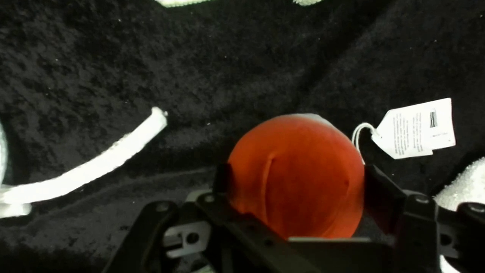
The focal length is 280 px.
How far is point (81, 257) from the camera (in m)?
0.215
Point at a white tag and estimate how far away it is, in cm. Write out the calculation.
Pixel: (416, 128)
Opposite edges: (372, 140), (452, 123)
Span in pixels = sqrt((452 - 372)^2 + (140 - 123)^2) = 82 px
Physical span: about 5.1 cm
Distance from the camera = focal length * physical span / span in pixels = 280 * 5.1 / 82 = 17.4 cm
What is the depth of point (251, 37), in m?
0.181
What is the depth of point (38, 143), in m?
0.201
